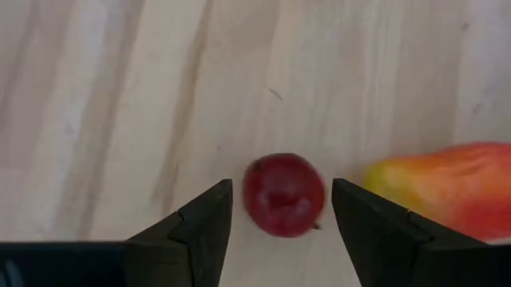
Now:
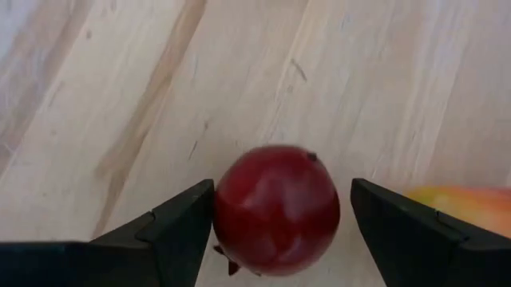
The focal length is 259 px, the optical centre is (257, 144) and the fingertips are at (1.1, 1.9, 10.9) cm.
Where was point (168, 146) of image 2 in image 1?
[196, 168]
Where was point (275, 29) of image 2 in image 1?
[252, 68]
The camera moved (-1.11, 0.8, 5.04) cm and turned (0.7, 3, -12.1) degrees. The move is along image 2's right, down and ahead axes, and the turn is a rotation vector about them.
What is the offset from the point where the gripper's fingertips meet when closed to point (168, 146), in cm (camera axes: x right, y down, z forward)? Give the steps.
Match in image 1: (196, 168)
Lens distortion: small
Without the rotation = (196, 168) rotated by (-0.7, -3, 12.1) degrees = (177, 157)
Parallax in y = 157 − 146 = 11 px
Pixels from centre = 157 − 144 = 13 px
Depth = (focal length × move down − pixels from centre × move ahead) / parallax = (259 × 0.8 − 13 × 5.04) / 11 = (207.2 − 65.52) / 11 = 141.68 / 11 = 12.9 cm
Right of the camera = (x − centre x) × depth / focal length = (168 − 257) × 12.9 / 259 = -4.4 cm
Down from the camera = (y − centre y) × depth / focal length = (146 − 144) × 12.9 / 259 = 0.1 cm
From the fingertips = (right, down, depth) − fingertips = (-4.4, 0.1, 12.9) − (1.1, 1.9, 10.9) = (-5.5, -1.8, 2.0) cm
Between the fingers? no
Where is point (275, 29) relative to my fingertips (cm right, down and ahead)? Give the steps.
Match in image 1: (252, 68)
Lens distortion: small
Without the rotation = (252, 68) rotated by (-0.7, -3, 12.1) degrees = (254, 71)
Parallax in y = 71 − 29 = 42 px
Pixels from centre = 71 − 144 = -73 px
Depth = (focal length × move down − pixels from centre × move ahead) / parallax = (259 × 0.8 − (-73) × 5.04) / 42 = (207.2 − (-367.92)) / 42 = 575.12 / 42 = 13.7 cm
Right of the camera = (x − centre x) × depth / focal length = (275 − 257) × 13.7 / 259 = 1.0 cm
Down from the camera = (y − centre y) × depth / focal length = (29 − 144) × 13.7 / 259 = -6.1 cm
From the fingertips = (right, down, depth) − fingertips = (1.0, -6.1, 13.7) − (1.1, 1.9, 10.9) = (-0.1, -8.0, 2.8) cm
Between the fingers? no
